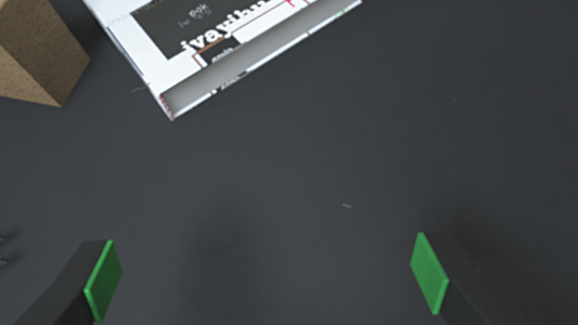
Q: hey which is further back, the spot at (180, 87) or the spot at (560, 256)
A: It's the spot at (180, 87).
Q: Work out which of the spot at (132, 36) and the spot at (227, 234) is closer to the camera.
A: Closer: the spot at (227, 234)
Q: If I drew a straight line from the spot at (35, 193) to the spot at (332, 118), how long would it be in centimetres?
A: approx 16.4 cm
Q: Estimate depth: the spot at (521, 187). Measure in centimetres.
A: It's 18.4 cm away.
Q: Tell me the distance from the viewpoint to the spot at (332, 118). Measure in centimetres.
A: Around 20.7 cm.
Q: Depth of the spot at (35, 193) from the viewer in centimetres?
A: 19.5 cm or so.
